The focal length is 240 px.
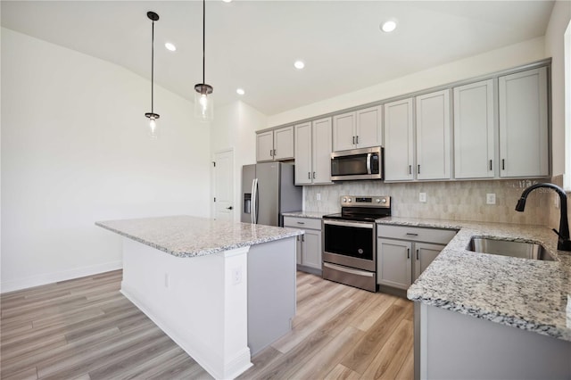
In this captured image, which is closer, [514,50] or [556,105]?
[556,105]

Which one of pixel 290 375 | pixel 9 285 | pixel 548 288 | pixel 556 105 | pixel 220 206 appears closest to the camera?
pixel 548 288

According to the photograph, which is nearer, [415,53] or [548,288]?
[548,288]

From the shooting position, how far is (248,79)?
151 inches

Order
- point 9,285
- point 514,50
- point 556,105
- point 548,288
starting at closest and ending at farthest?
point 548,288 → point 556,105 → point 514,50 → point 9,285

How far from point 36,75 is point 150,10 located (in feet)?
6.30

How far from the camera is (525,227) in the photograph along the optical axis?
7.44ft

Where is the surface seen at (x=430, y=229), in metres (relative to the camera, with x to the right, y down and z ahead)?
(1.52, 0.42, 2.53)

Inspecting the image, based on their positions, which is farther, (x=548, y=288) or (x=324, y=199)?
(x=324, y=199)

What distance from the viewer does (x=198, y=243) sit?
156cm

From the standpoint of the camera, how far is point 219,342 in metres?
1.61

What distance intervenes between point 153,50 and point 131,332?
11.8 ft

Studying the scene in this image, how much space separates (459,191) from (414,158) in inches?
25.4

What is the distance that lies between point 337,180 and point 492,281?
269cm

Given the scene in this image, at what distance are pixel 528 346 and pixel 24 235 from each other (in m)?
4.81

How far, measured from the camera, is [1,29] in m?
3.01

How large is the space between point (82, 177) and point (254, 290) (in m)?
3.46

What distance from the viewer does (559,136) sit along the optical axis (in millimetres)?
1922

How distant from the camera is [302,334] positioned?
6.76ft

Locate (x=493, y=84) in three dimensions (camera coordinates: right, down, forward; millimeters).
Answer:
(2100, -1066, 2428)

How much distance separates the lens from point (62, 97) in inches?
135

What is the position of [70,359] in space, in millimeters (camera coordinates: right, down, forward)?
(-1609, 1275, 1806)

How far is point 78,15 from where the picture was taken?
2.89 m
